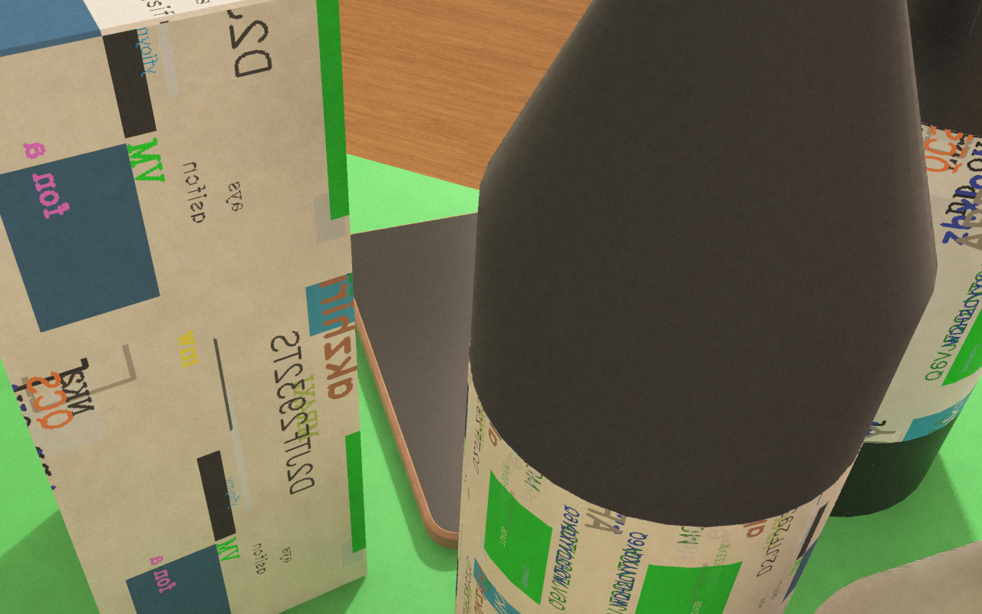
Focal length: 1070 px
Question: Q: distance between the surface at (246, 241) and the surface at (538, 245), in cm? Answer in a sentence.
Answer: A string stretched from the surface at (246, 241) to the surface at (538, 245) would measure 8.9 centimetres.

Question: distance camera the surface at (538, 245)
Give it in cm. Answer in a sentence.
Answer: The camera is separated from the surface at (538, 245) by 15.9 centimetres.

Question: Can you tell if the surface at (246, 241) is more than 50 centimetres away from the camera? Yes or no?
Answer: No.

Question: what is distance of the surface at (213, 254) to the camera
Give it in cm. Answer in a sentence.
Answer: Relative to the camera, the surface at (213, 254) sits at a depth of 22.3 centimetres.

